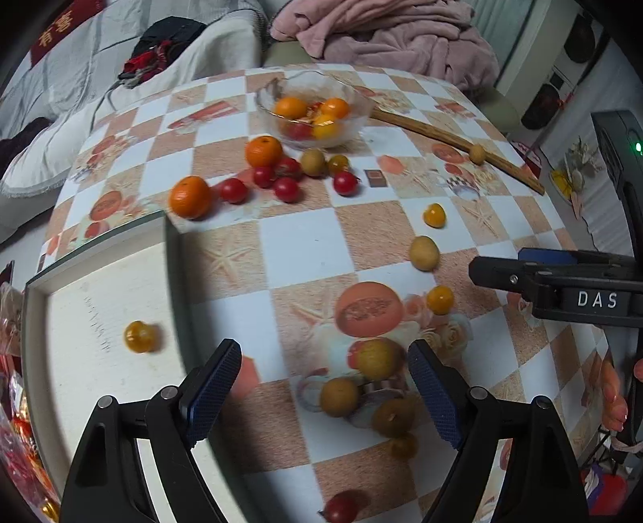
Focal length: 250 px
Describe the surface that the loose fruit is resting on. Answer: It is a table covered with a checked cloth printed with pictures of food and flowers.
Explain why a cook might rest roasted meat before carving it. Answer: Resting helps the meat hold on to its juices when it is cut.
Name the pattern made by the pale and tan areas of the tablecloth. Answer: A checkerboard of squares
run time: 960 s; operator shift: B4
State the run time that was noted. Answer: 960 s
Quick one: how much further out is the spot at pixel (166,102) than the spot at pixel (125,363)? Answer: 13.8 centimeters.
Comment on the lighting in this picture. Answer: The light is soft and fairly dim, with brighter glare on parts of the tablecloth.
